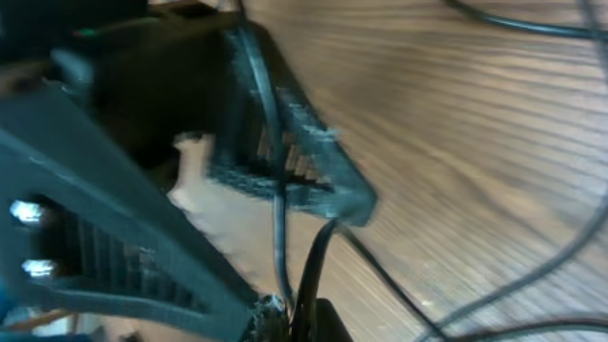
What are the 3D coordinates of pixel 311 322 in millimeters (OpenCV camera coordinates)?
(1, 27, 80)

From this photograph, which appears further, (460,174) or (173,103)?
(460,174)

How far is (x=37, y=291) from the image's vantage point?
12.2 cm

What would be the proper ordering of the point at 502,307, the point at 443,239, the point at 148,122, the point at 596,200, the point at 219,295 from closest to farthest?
the point at 219,295
the point at 148,122
the point at 596,200
the point at 502,307
the point at 443,239

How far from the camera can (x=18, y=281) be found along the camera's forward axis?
12.2 cm

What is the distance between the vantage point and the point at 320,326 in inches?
3.05

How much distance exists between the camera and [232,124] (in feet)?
0.549

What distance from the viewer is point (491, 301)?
23.4 centimetres

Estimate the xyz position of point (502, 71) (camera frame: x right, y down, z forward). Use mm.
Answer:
(107, -54, 233)

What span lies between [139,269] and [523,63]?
0.684ft

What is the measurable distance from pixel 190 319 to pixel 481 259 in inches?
7.07

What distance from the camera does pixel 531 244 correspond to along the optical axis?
0.220 m

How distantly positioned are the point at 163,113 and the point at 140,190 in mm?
57

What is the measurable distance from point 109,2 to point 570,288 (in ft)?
0.748

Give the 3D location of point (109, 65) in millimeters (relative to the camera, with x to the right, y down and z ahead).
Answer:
(-54, -29, 120)

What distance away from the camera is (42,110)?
100 mm

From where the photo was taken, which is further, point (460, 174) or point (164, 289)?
point (460, 174)

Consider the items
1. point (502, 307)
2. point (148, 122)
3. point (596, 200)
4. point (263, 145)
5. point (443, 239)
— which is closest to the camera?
point (148, 122)

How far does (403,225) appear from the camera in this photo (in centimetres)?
27.5

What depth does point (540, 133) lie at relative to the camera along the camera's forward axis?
218 mm

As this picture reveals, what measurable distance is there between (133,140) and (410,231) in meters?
0.182

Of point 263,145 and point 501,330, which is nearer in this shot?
point 263,145
